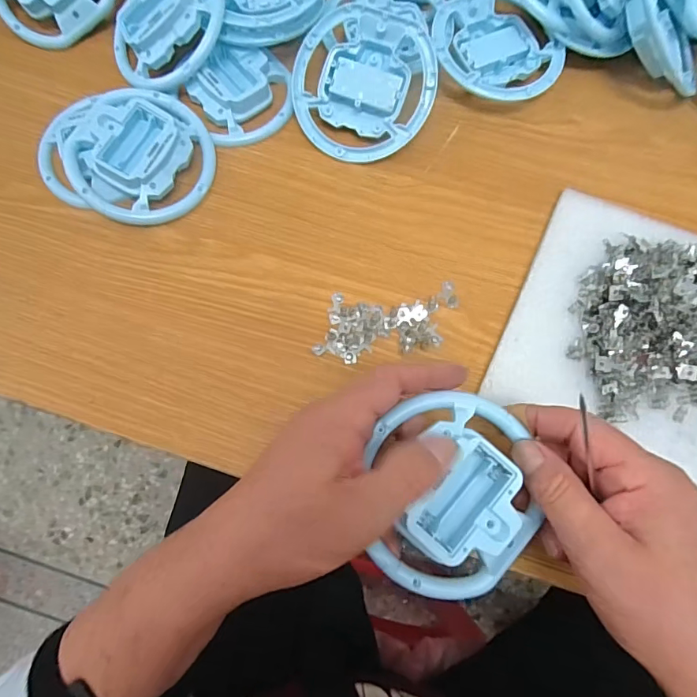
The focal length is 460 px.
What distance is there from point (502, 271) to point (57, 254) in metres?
0.322

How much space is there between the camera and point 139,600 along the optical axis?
0.199 m

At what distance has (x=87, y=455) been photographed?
3.359 ft

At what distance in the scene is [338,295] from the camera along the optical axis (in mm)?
326

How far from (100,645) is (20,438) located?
1.093 m

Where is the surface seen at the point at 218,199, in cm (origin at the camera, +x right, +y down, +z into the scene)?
(-9.9, -11.2, 34.7)

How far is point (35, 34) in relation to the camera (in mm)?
378

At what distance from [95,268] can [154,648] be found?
0.251 metres

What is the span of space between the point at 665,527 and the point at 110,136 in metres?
0.396

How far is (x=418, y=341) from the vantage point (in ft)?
1.040

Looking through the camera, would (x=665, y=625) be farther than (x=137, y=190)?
No

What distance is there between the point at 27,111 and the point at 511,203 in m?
0.404

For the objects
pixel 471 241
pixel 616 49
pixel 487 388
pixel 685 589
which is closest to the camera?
pixel 685 589

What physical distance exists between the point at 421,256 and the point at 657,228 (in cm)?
16.9

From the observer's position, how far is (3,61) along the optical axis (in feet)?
1.304

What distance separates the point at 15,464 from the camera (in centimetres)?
105.0

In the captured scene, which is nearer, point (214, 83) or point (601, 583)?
point (601, 583)

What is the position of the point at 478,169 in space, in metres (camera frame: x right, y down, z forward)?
(0.100, -0.138, 0.368)

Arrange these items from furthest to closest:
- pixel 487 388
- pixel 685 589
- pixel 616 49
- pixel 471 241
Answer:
pixel 616 49, pixel 471 241, pixel 487 388, pixel 685 589

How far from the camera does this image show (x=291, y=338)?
1.030ft

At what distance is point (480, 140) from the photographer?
1.234 ft

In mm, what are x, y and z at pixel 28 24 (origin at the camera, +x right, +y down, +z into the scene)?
(-274, -278, 391)

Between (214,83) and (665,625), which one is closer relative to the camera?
(665,625)
